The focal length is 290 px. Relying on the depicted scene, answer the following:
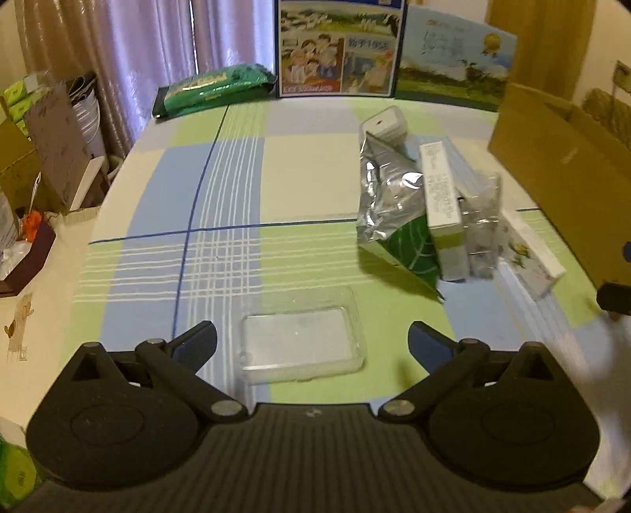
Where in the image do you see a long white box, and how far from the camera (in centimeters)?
(441,201), 21.6 centimeters

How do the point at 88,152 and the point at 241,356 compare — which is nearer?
the point at 241,356

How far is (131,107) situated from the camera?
1.145 metres

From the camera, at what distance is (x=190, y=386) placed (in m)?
0.067

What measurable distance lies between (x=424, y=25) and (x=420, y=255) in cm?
45.1

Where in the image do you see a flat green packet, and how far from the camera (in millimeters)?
[213, 88], 427 millimeters

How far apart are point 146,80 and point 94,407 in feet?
5.117

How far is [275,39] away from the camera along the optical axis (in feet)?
1.281

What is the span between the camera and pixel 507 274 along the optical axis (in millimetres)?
252

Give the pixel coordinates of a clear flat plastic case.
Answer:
[301,339]

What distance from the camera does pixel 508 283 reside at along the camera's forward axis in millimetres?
245

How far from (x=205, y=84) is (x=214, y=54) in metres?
0.949

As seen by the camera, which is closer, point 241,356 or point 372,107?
point 241,356

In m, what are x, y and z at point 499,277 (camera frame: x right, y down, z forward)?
(0.184, 0.025, 0.250)

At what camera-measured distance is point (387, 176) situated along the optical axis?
277mm

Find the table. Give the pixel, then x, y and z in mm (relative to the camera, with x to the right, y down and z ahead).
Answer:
(299, 165), at (-17, -104, 346)

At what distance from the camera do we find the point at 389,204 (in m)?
0.257

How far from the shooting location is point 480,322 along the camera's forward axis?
0.219m

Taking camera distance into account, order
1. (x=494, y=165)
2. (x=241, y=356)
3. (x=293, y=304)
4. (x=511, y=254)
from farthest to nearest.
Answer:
(x=494, y=165) → (x=511, y=254) → (x=293, y=304) → (x=241, y=356)

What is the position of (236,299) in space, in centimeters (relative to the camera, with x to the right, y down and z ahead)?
(-6.3, 3.8, 23.1)

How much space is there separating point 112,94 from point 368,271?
149.2 centimetres
